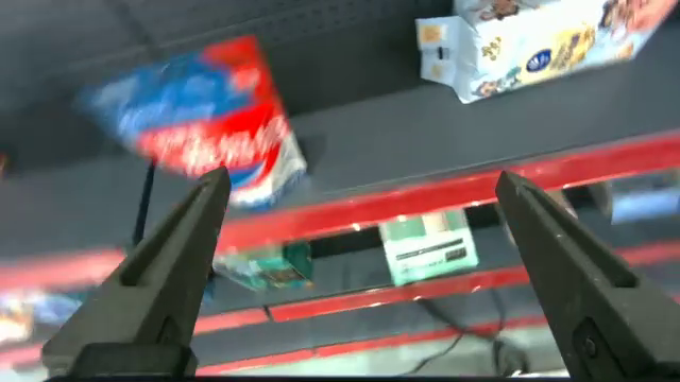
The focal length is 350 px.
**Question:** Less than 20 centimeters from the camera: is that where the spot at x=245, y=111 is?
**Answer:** No.

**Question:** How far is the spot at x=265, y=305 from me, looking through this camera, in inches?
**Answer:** 31.6 inches.

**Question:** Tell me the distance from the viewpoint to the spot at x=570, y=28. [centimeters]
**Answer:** 32.9 centimeters.

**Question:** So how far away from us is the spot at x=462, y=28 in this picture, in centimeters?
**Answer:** 34.8 centimeters.

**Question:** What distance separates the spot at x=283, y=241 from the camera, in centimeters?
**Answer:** 42.7 centimeters.

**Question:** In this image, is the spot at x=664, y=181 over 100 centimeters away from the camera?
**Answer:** No.

